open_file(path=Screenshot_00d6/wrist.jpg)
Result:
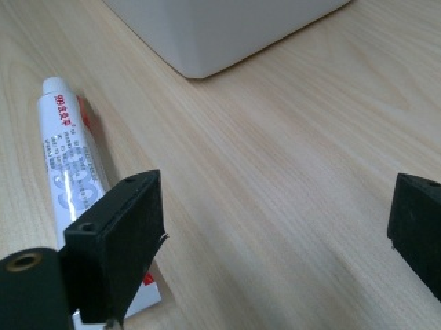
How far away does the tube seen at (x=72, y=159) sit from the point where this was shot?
13.9 cm
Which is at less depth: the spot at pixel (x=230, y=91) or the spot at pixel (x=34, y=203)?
the spot at pixel (x=34, y=203)
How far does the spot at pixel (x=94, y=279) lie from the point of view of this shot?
6.6 cm
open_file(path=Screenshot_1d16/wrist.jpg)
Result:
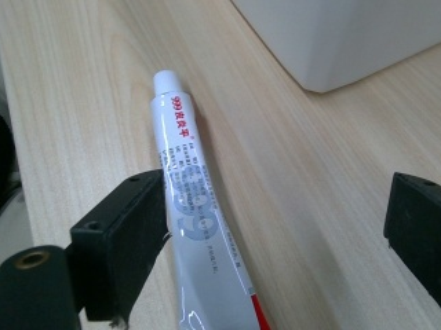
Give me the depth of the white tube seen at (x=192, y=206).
12.2 cm
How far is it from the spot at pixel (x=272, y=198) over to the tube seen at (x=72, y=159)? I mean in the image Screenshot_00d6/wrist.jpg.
9.2 cm
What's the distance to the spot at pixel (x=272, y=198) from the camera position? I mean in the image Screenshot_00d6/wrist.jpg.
13.9 cm
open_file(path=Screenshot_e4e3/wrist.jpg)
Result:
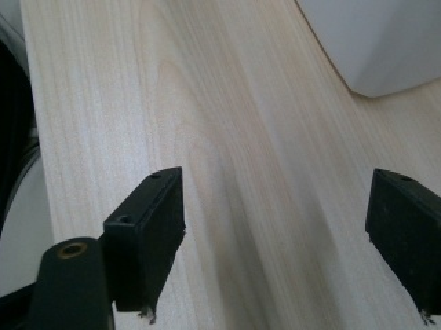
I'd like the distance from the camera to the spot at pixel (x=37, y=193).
21.6 cm
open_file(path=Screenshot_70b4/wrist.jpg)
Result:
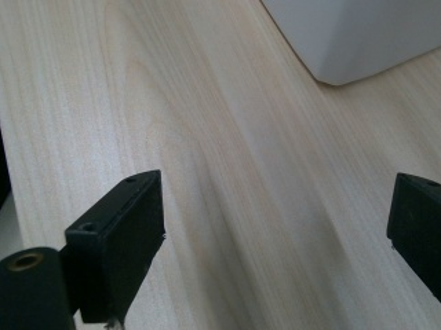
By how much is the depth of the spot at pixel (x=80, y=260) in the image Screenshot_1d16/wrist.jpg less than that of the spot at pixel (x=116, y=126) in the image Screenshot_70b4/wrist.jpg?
8.4 cm
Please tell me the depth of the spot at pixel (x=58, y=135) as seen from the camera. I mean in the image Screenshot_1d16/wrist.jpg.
16.5 cm
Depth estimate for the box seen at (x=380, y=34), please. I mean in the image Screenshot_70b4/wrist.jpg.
11.1 cm
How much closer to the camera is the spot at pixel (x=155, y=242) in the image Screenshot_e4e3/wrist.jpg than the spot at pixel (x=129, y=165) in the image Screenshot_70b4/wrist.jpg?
6.8 cm
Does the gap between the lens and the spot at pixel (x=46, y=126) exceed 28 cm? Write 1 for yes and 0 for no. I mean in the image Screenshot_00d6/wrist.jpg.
0
